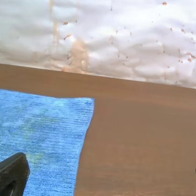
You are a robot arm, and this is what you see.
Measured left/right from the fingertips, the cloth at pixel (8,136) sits 199 mm left.
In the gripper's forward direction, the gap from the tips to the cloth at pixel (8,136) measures 179 mm.
